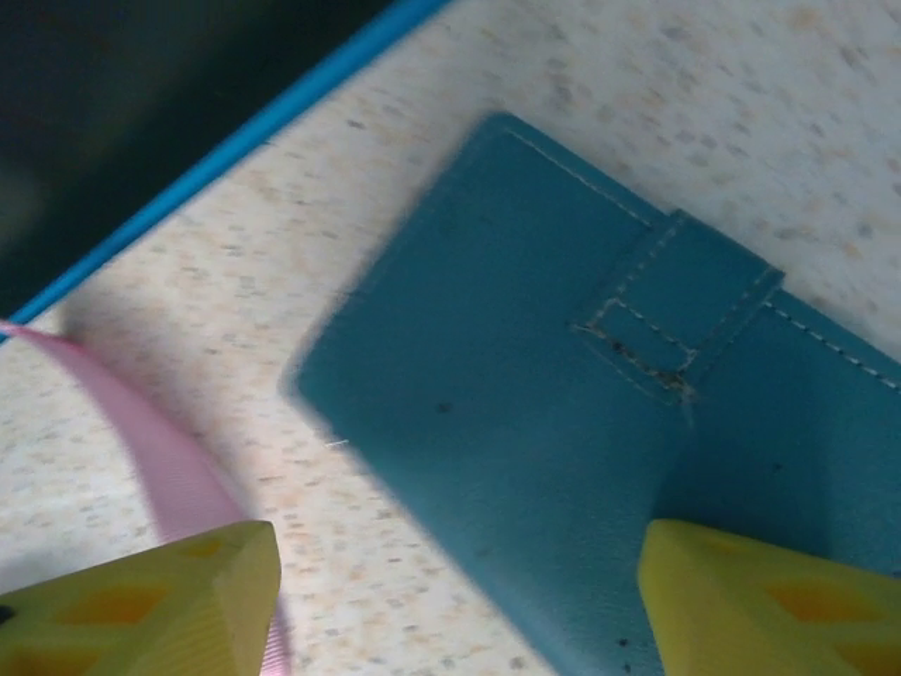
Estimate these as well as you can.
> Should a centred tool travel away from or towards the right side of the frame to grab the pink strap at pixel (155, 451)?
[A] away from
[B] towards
[A]
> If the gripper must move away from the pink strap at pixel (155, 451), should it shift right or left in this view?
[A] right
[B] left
[A]
